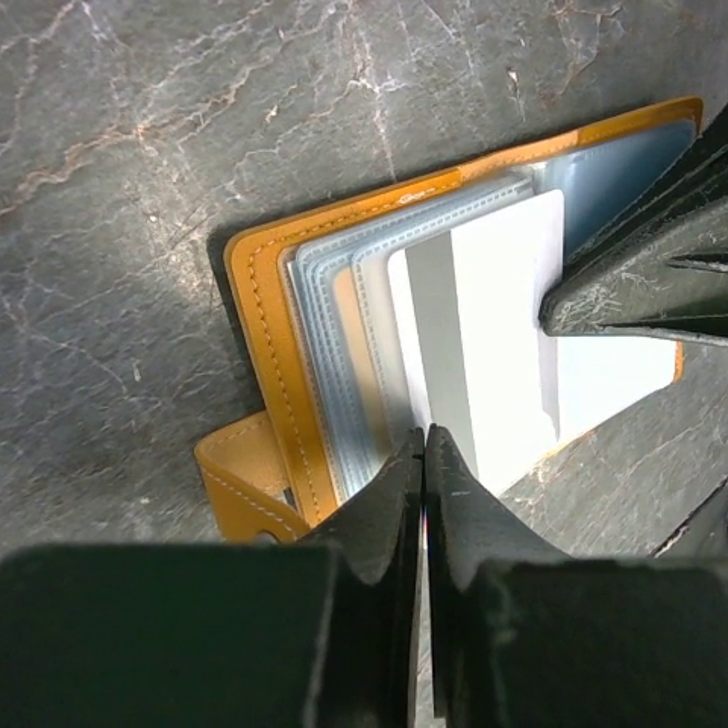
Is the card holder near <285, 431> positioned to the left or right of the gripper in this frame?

Pretty sure it's left.

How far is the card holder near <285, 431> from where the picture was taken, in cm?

Roughly 12.9 cm from the viewpoint.

